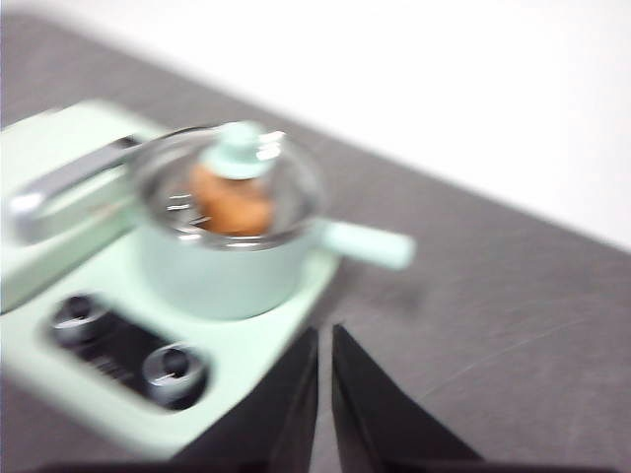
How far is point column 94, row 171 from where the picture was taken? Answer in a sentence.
Seen from the camera, point column 94, row 171 lies at a depth of 367 mm.

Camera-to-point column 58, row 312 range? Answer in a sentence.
In this image, the depth of point column 58, row 312 is roughly 318 mm.

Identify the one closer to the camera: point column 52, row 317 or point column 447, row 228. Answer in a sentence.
Of the two, point column 52, row 317 and point column 447, row 228, the one nearest the camera is point column 52, row 317.

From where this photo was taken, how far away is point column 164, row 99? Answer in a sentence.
By my estimate, point column 164, row 99 is 747 mm from the camera.

